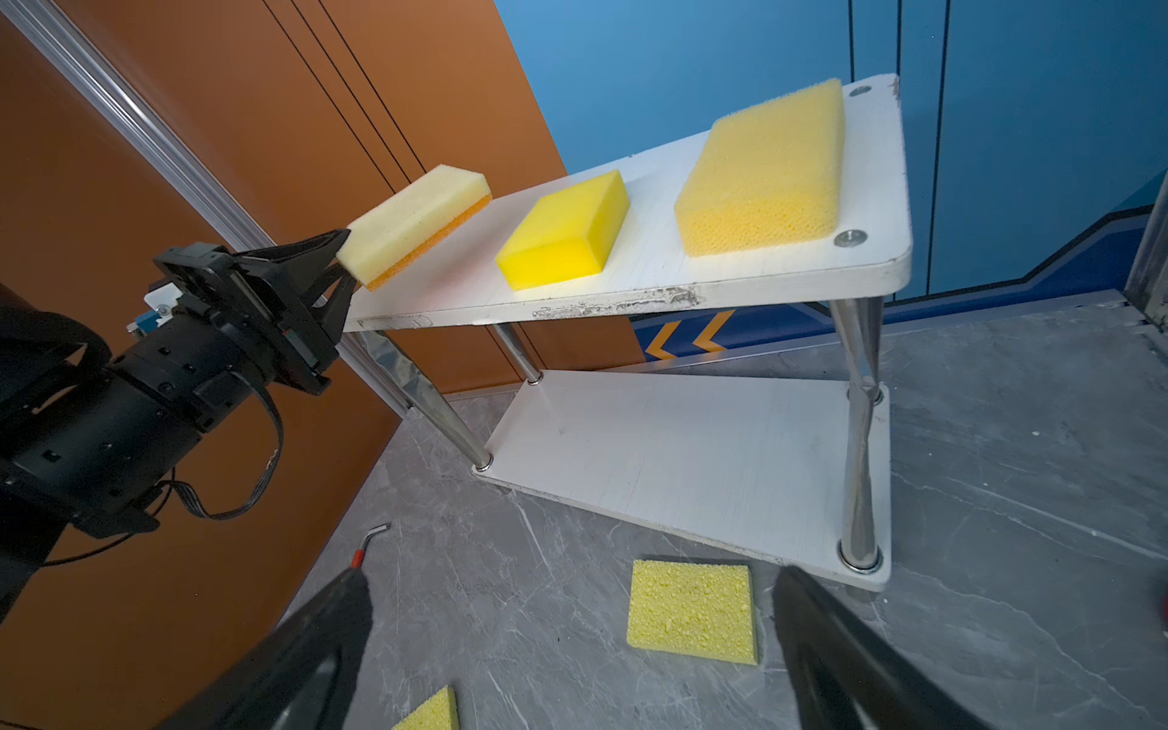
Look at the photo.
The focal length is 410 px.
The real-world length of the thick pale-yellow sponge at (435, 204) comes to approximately 12.4 cm.
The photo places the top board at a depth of 35.3 cm.
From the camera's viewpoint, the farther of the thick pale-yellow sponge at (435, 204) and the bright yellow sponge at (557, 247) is the thick pale-yellow sponge.
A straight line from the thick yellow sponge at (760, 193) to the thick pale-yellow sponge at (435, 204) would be 23.8 cm long.
